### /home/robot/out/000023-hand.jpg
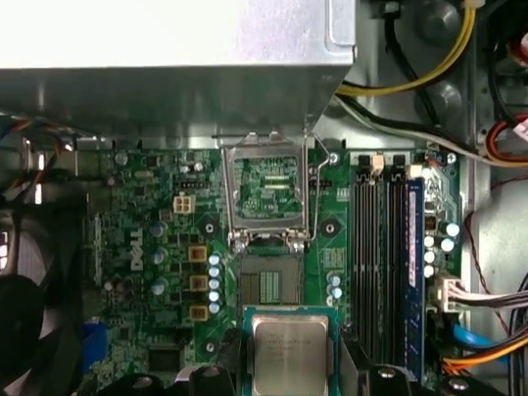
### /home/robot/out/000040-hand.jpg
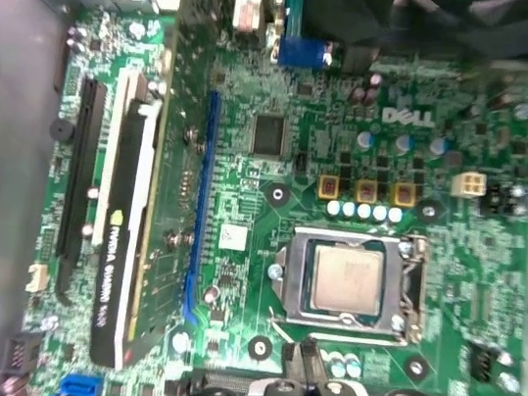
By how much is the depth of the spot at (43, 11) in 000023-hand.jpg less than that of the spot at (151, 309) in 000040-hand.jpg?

0.034 metres

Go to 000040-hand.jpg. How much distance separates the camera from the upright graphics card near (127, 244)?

0.123 metres

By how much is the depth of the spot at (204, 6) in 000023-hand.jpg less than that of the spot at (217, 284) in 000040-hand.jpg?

0.092 metres

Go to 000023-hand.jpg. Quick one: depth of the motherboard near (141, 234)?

0.245 metres

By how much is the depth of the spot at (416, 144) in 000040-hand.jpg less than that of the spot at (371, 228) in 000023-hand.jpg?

0.044 metres

